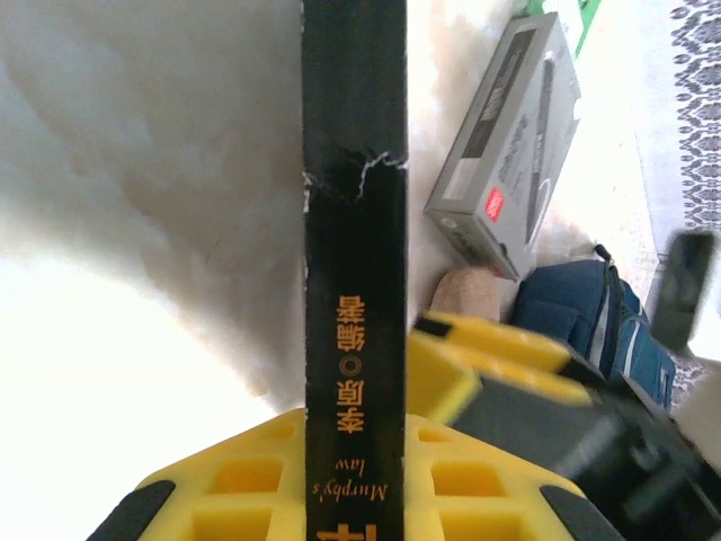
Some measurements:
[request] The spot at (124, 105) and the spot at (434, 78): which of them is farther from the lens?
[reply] the spot at (434, 78)
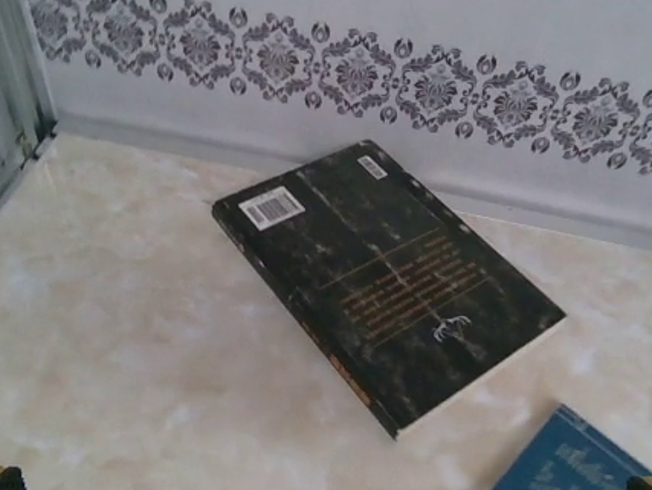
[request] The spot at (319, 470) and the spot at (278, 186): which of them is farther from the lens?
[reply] the spot at (278, 186)
